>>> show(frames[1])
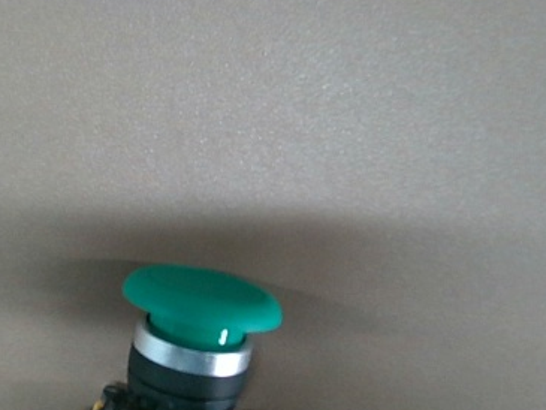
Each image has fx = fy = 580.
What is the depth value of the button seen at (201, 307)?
The button seen at (201, 307) sits about 12.9 centimetres away.
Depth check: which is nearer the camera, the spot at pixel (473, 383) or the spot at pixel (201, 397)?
It looks like the spot at pixel (201, 397) is nearer.
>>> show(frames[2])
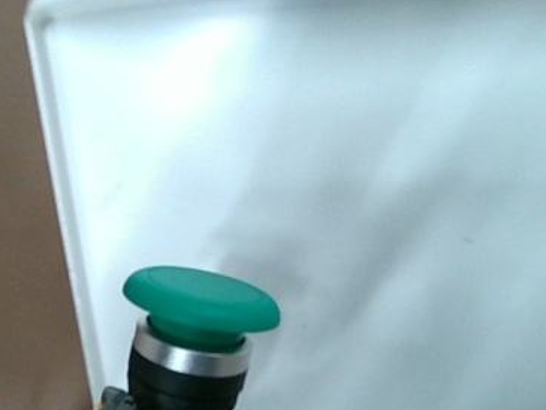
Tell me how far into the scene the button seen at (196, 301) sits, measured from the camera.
About 13.2 centimetres.
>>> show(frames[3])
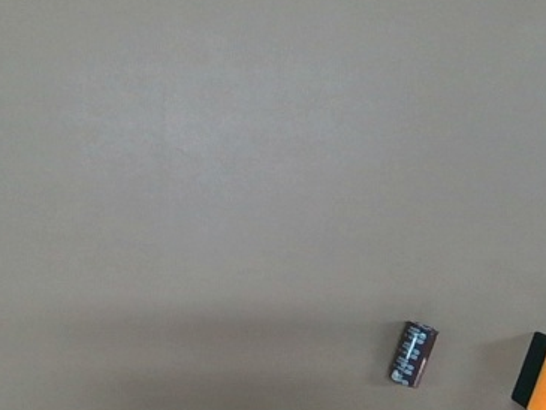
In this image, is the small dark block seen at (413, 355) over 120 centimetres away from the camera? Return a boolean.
False
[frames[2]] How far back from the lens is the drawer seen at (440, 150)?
It's about 24.9 centimetres away.
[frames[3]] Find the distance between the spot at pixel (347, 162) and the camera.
The depth is 59.8 centimetres.
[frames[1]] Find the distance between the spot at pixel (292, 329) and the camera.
15.7 centimetres.
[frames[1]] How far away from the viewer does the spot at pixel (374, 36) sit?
Close to 15.7 centimetres.
